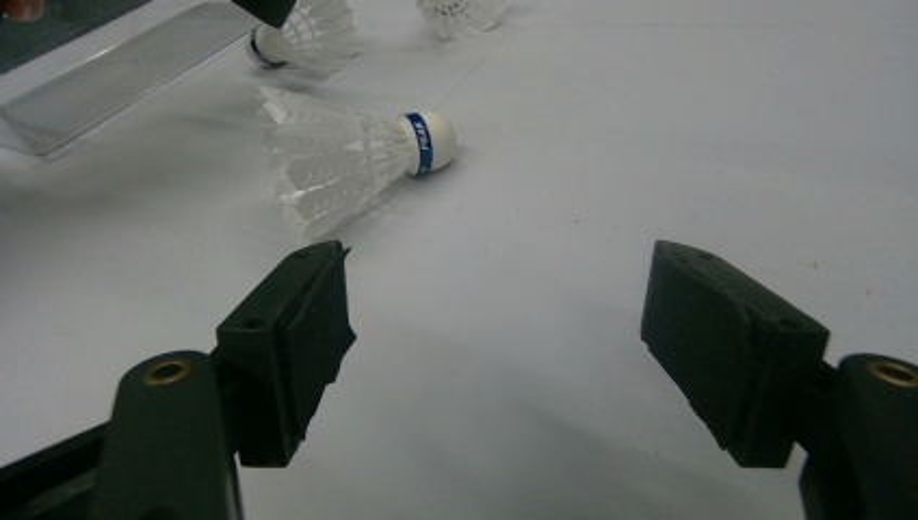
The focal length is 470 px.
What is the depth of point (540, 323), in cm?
14.6
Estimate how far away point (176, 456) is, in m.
0.051
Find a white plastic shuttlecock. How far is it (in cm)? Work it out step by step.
Position in the image: (310, 46)
Edge pixels: (250, 37), (353, 37)
Apparent size = 353 - 250 = 103 px
Physical size: about 7.0 cm
Depth = focal length * physical size / apparent size = 470 * 7.0 / 103 = 31.9 cm
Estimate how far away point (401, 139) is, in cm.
19.1
